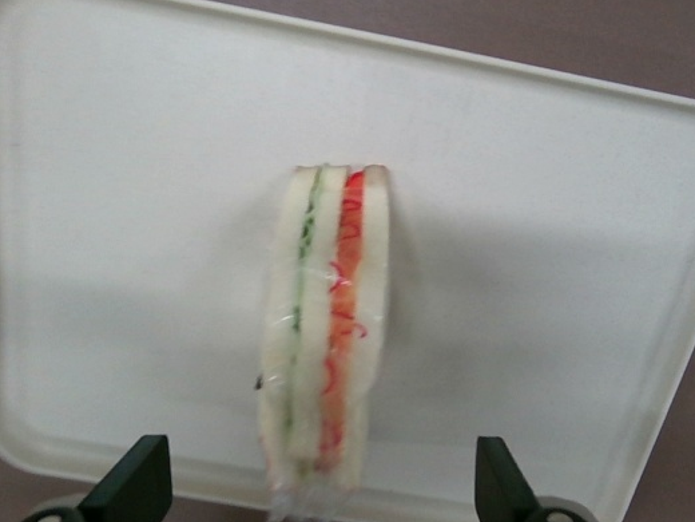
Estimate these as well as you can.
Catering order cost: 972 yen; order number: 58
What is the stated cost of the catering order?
The catering order costs 972 yen.
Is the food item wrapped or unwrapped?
It is wrapped in clear plastic.
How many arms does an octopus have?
An octopus has eight arms.
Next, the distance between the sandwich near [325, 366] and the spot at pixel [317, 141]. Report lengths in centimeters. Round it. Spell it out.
twelve centimetres
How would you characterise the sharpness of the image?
Slightly soft and grainy.
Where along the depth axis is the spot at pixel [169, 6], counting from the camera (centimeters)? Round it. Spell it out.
twenty-five centimetres
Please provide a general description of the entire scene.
A layered sandwich with green and reddish-orange fillings lies in a shallow, pale tray on a brownish surface. Two dark gripper fingers are visible along the bottom edge of the photo.
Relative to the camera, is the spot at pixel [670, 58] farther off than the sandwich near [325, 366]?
yes
